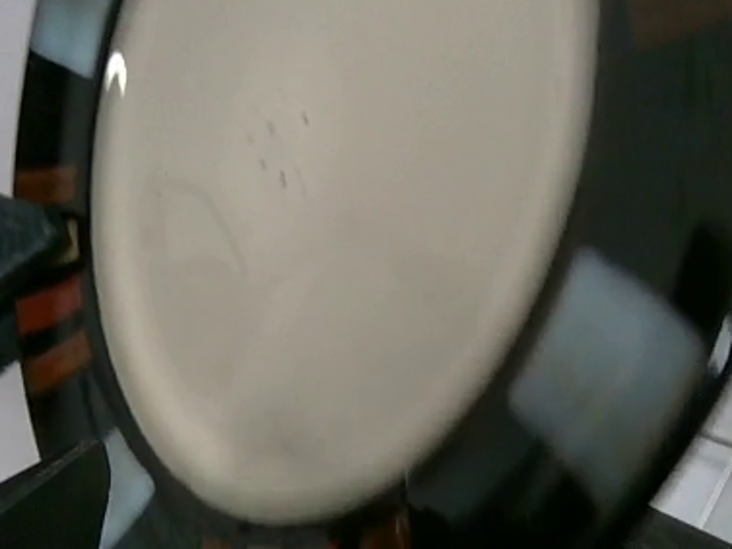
Report the depth difference of the spot at (51, 0) with respect to the spot at (366, 518). Report lengths in inches.
=> The spot at (51, 0) is 4.1 inches farther back.
how far away is the spot at (507, 49) from the camera in this shot
Report lengths in inches.
=> The depth is 4.5 inches.
Which is more close to camera, the spot at (152, 39) or the spot at (299, 518)?
=> The spot at (299, 518).
Distance of the spot at (292, 470) relative to the spot at (366, 518)? Report lengths in inches.
=> My estimate is 0.9 inches.
